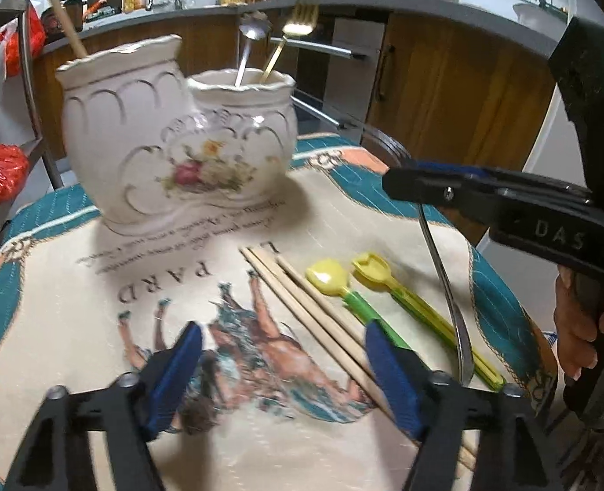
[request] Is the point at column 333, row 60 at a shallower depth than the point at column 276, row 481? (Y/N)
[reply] N.
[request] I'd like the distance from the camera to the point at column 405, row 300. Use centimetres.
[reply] 15.9 cm.
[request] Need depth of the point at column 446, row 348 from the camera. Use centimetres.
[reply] 14.1 cm.
